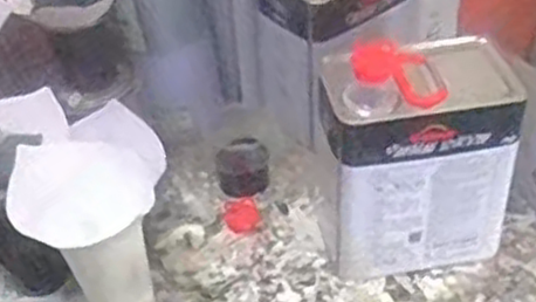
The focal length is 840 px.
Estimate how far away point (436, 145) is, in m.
0.727
